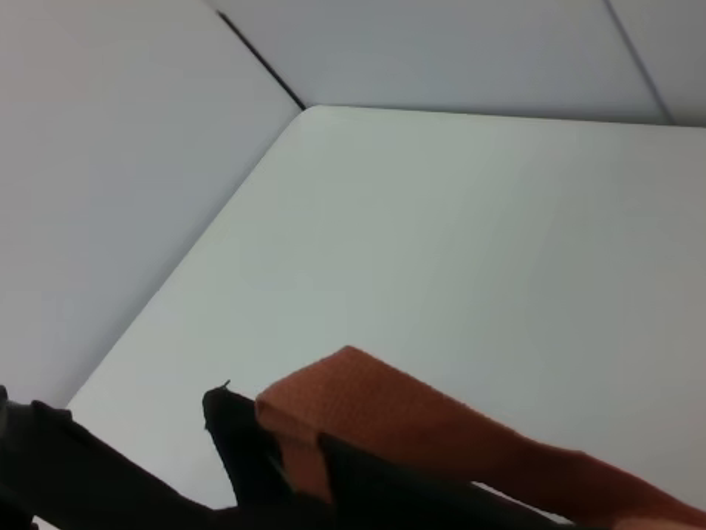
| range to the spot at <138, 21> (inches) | 30.8 |
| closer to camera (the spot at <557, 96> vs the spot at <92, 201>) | spot at <557, 96> |
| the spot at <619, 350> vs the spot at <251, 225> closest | spot at <619, 350> |
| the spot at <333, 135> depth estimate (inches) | 31.3 |
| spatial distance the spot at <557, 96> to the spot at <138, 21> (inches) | 15.1 |
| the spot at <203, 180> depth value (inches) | 33.0 |
